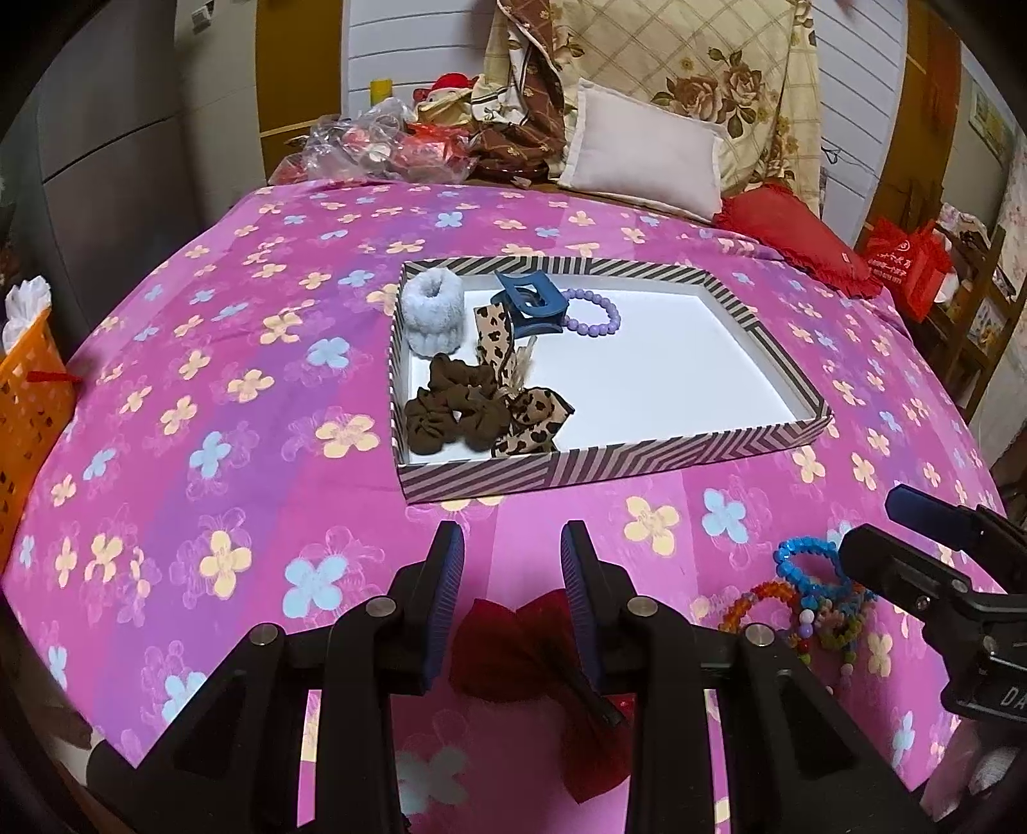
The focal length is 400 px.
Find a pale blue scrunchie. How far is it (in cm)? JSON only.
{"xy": [429, 314], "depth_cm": 25.9}
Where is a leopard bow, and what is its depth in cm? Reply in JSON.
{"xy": [529, 419], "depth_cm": 20.8}
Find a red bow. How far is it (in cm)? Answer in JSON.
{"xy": [507, 647], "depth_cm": 15.9}
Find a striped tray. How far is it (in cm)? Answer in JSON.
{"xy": [577, 462], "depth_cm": 20.7}
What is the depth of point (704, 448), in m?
0.227
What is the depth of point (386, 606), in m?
0.076
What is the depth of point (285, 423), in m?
0.244
